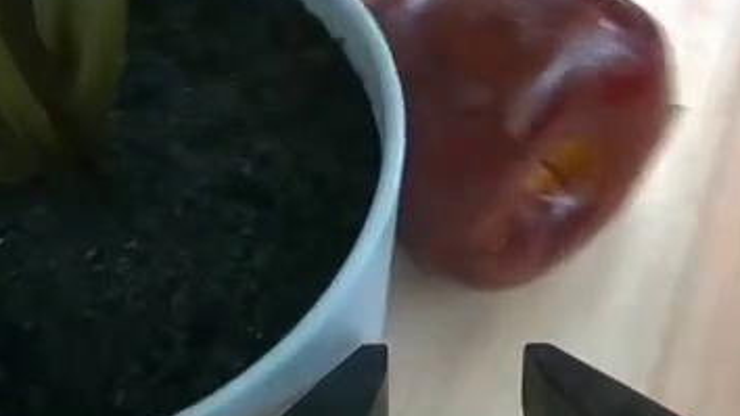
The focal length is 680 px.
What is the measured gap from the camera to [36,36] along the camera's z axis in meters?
0.12

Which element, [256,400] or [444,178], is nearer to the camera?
[256,400]

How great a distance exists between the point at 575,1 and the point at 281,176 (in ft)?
0.23

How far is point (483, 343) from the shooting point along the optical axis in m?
0.17

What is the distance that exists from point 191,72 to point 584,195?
83 mm

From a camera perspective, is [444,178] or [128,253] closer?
[128,253]

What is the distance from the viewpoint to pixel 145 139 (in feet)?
0.41

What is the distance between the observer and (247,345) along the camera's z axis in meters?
0.11

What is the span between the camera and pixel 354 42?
125 mm

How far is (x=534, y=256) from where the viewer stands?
5.69 inches

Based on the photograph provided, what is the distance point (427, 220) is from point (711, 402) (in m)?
0.09

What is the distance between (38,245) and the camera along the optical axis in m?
0.12

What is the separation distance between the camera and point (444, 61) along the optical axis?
139mm

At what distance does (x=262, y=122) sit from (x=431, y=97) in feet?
0.12

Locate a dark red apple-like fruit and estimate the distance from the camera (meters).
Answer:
(534,109), 0.132 meters

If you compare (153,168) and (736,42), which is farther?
(736,42)

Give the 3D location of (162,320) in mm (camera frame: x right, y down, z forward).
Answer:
(-33, 18, 110)

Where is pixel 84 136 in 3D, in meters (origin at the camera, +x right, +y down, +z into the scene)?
(-0.050, -0.012, 0.123)
